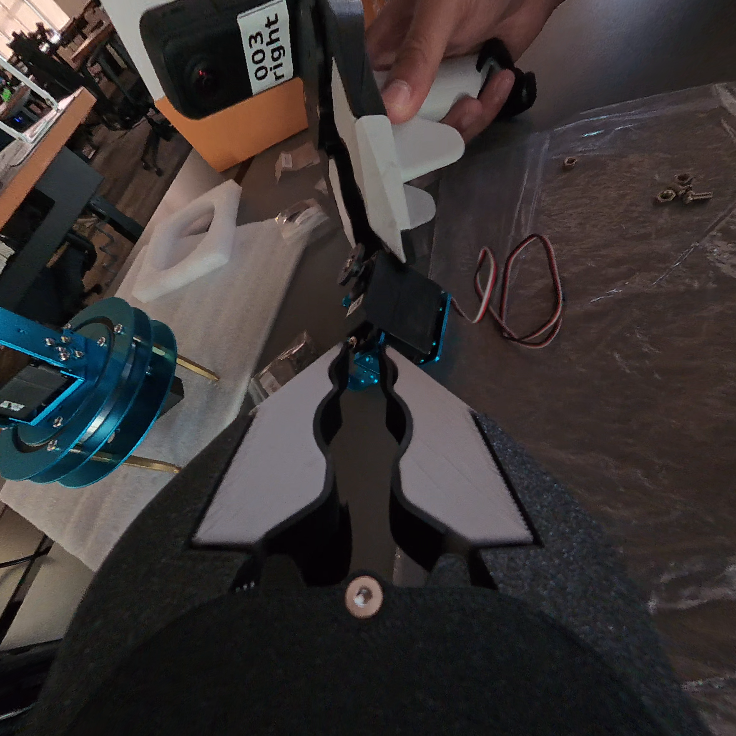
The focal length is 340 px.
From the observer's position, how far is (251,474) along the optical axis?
0.075 metres

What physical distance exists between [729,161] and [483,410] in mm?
167

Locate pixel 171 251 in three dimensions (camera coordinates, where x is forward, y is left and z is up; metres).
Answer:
(0.384, 0.222, 0.130)

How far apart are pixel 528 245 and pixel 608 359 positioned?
8.0 centimetres

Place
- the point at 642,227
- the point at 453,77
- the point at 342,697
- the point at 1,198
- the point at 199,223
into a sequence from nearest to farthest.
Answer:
1. the point at 342,697
2. the point at 642,227
3. the point at 453,77
4. the point at 199,223
5. the point at 1,198

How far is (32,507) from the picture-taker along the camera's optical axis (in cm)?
29.6

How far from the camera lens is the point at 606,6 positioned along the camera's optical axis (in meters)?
0.248

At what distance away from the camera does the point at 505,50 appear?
0.206 meters

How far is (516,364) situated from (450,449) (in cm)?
10.3

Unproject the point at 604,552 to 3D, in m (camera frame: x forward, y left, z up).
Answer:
(0.061, -0.044, -0.034)

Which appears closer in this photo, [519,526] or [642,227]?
[519,526]

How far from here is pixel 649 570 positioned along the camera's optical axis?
11.6 cm

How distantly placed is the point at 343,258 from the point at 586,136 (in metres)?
0.168

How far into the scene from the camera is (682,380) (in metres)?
0.136

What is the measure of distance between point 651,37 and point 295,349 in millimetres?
301

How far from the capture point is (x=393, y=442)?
7.05 inches

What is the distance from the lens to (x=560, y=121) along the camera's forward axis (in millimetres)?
222

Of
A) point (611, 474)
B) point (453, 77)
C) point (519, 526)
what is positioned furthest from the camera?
point (453, 77)

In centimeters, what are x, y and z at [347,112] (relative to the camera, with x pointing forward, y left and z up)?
(15.8, 0.9, 11.6)

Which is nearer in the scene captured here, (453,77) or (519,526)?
(519,526)

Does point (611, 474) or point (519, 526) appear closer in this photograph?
point (519, 526)

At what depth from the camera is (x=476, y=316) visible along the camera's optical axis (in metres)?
0.189

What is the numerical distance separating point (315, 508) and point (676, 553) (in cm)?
13.3
